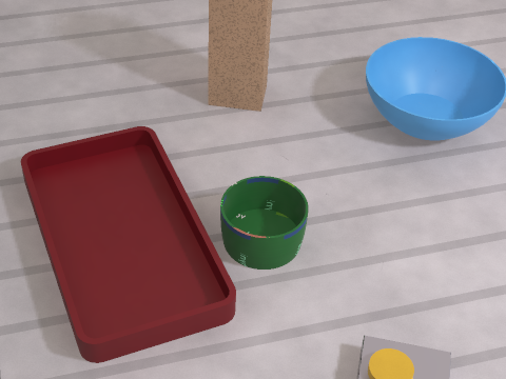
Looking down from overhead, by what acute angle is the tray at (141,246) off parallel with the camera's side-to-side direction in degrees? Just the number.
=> 67
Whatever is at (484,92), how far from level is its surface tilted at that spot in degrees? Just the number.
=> 57
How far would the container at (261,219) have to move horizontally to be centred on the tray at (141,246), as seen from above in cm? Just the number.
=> 10.9
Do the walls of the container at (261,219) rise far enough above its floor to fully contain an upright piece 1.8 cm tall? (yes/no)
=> yes
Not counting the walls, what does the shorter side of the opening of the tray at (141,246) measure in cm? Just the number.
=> 10.6
